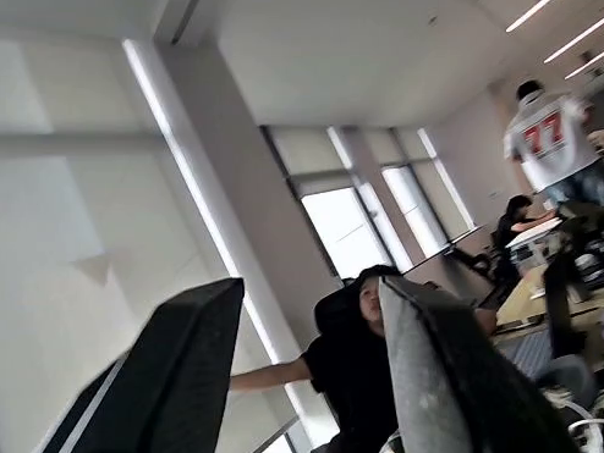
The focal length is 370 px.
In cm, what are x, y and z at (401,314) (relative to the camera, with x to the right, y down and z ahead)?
(2.2, 2.0, 8.0)

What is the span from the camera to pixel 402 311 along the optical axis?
79mm

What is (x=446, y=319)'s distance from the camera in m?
0.068

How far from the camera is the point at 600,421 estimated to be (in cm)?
44.1

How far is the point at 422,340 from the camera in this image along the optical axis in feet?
0.225

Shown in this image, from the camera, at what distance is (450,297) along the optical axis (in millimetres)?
76

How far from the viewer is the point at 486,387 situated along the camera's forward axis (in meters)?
0.056

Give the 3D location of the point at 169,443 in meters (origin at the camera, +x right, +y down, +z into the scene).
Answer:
(-0.022, 0.035, 0.058)

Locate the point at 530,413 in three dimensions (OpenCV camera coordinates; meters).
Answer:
(0.034, 0.028, 0.053)

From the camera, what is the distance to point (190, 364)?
6.5cm

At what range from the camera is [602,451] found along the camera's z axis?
16.78 inches

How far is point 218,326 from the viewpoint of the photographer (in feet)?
0.262
